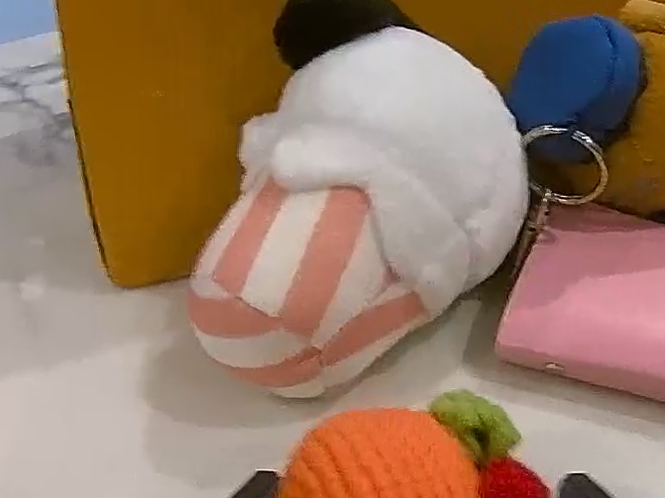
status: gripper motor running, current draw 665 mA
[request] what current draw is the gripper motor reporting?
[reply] the gripper motor is drawing 665 mA.
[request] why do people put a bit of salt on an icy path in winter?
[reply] salt lowers the freezing point of water, so it helps the ice melt and makes the path less slippery.
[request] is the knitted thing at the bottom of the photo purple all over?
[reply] no, it's mostly orange with some green and red.
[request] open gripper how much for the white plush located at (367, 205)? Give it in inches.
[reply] 2.9in
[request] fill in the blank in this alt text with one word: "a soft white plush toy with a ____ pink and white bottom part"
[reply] striped
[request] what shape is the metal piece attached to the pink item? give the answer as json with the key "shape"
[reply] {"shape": "ring"}
